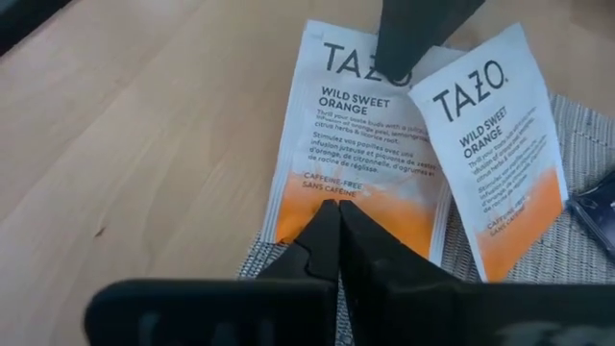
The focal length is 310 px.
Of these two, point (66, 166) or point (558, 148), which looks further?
point (558, 148)

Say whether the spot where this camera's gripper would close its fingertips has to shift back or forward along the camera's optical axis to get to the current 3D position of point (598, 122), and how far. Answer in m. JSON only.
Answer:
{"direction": "forward", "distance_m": 0.025}

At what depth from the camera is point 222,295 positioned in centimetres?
3.5

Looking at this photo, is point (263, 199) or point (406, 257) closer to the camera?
point (406, 257)

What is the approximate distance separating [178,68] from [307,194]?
6.4cm

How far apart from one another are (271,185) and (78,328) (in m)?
0.06

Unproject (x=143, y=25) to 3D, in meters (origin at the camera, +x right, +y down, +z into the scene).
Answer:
(-0.060, -0.054, 0.114)

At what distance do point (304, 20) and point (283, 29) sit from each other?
0.034ft

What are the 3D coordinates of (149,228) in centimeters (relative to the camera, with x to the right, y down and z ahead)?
(-4.5, 1.6, 9.0)

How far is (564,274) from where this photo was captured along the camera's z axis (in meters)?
0.11

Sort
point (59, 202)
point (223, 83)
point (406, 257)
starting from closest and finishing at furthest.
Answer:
1. point (406, 257)
2. point (59, 202)
3. point (223, 83)

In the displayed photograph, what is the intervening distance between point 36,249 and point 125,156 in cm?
3.3

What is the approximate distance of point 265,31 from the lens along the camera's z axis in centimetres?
12.2

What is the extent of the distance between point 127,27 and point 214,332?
11.8 cm

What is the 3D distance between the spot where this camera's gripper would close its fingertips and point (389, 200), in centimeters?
2.1

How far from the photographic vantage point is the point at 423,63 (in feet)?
0.42

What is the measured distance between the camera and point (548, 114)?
0.13 meters

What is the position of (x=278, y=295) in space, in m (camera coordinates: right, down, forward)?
(-0.003, 0.014, 0.035)

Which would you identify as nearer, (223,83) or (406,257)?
(406,257)

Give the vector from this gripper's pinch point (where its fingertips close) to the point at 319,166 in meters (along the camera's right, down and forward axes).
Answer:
(-0.006, -0.021, 0.003)

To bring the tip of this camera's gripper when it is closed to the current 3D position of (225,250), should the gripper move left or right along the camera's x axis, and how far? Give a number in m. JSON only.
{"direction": "left", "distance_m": 0.034}

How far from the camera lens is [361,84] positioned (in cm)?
12.3

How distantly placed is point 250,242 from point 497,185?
90 mm

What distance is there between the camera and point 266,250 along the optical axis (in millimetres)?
94

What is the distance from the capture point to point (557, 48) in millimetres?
147

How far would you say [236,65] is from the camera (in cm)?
11.4

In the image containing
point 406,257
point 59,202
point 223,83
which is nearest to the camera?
point 406,257
